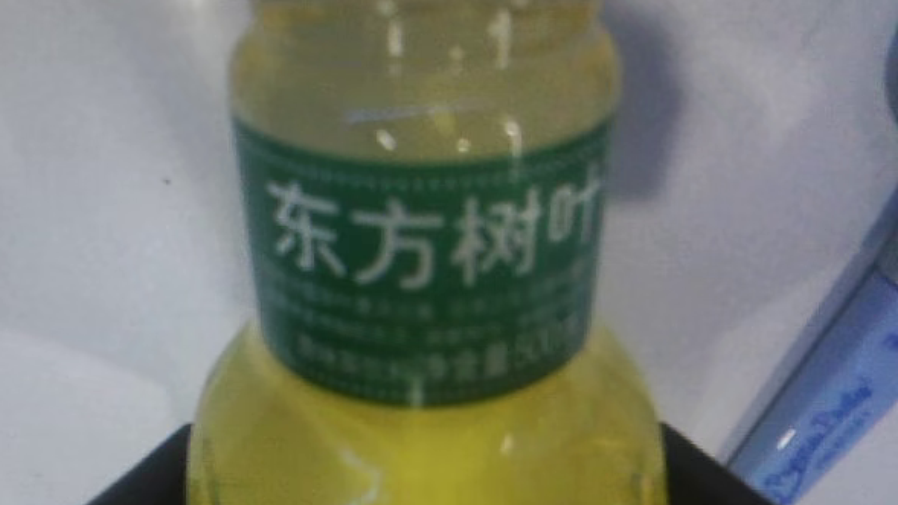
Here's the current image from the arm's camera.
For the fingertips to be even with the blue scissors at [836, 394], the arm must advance 1.8 cm.
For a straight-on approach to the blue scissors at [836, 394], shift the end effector 7.3 cm right and 0.5 cm up.
